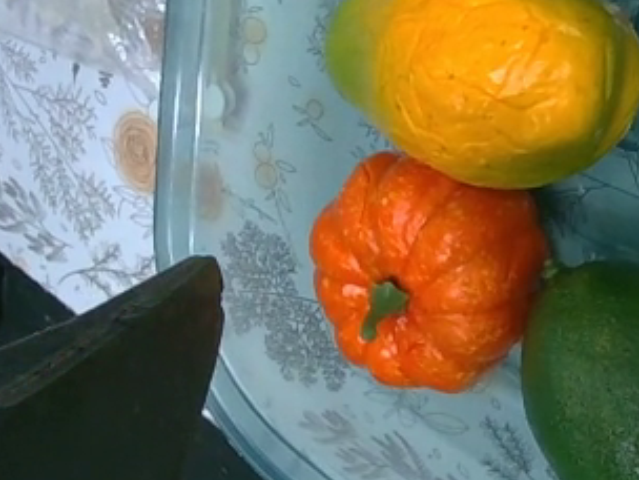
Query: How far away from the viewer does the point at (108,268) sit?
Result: About 45.1 cm.
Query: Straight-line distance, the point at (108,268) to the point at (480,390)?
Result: About 22.0 cm.
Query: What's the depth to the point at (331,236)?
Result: About 27.0 cm.
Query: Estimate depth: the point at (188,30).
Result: About 25.5 cm.
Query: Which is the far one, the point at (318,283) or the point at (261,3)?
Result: The point at (261,3).
